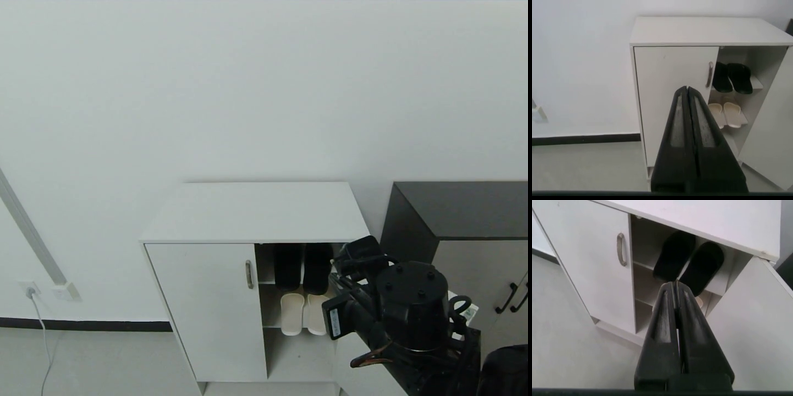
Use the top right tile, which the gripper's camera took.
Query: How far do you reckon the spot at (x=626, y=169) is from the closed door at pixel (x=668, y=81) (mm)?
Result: 734mm
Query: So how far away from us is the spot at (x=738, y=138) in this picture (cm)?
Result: 96.0cm
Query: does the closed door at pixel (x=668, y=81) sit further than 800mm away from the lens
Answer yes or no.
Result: no
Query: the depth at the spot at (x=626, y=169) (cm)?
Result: 108.6cm
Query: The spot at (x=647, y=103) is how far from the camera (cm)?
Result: 63.4cm
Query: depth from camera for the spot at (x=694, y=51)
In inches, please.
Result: 20.8in
